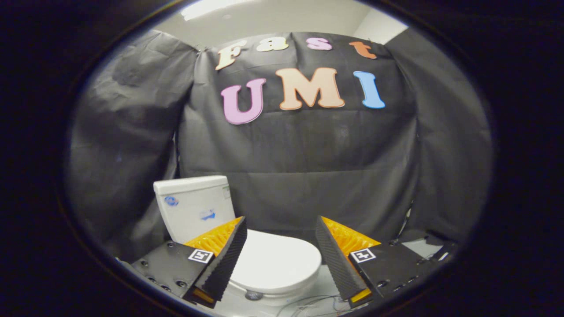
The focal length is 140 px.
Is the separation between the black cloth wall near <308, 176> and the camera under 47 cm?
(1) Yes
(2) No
2

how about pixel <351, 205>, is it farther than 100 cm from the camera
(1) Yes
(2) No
2

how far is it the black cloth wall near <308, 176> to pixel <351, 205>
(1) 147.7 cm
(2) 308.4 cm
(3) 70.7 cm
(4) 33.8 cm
4

